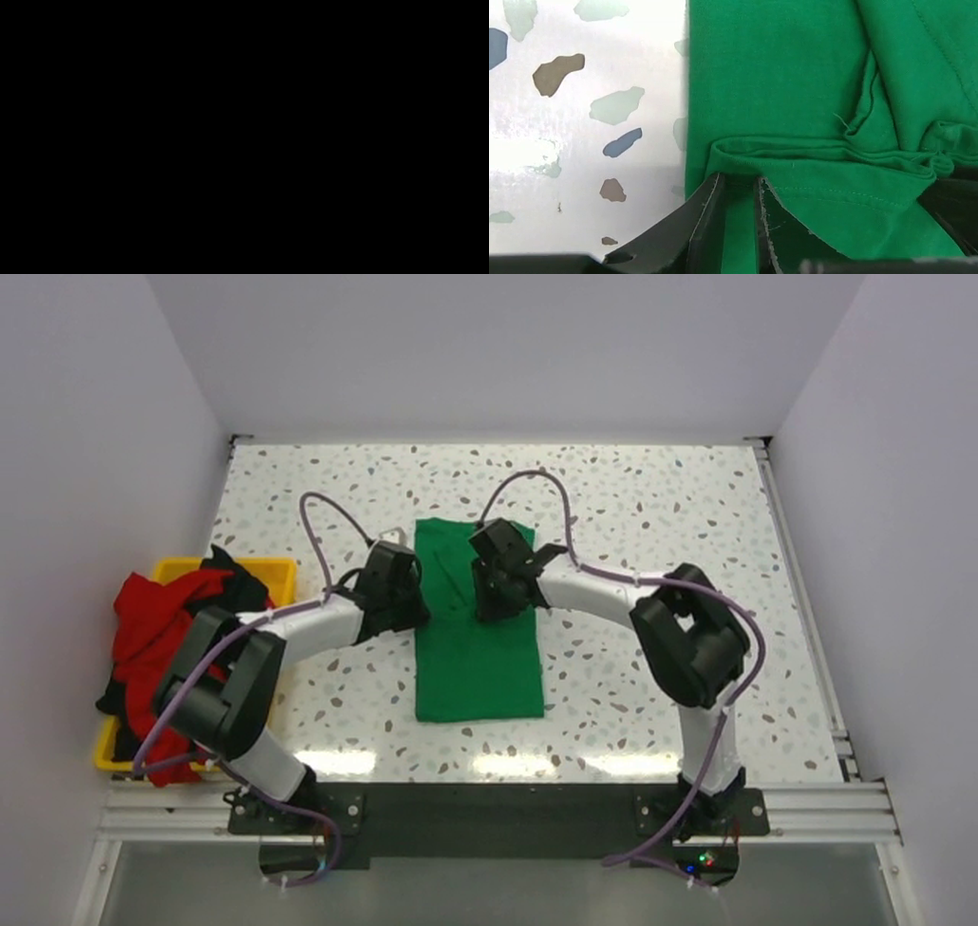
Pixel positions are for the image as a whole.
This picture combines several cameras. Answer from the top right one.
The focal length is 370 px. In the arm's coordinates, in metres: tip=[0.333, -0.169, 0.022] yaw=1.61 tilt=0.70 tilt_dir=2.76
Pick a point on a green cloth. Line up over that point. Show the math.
Green cloth: pixel (924, 6)
Where the gripper would land: (736, 181)
Gap right in the picture ≈ 0.083 m
Gap up in the picture ≈ 0.071 m
Picture right, in the arm's axes = (cos(yaw), sin(yaw)) = (cos(1.61), sin(1.61)) = (-0.039, 0.999)
Picture up, in the arm's axes = (-sin(yaw), cos(yaw)) = (-0.999, -0.039)
Move = gap right × picture right + gap up × picture up = 0.083 × (-0.039, 0.999) + 0.071 × (-0.999, -0.039) = (-0.074, 0.080) m
New position = tip + move = (0.333, -0.169) + (-0.074, 0.080) = (0.259, -0.089) m
Distance to move = √((-0.074)² + 0.080²) = 0.109 m
Lined up before the move (within 0.02 m)? 0.109 ≥ 0.02, so no
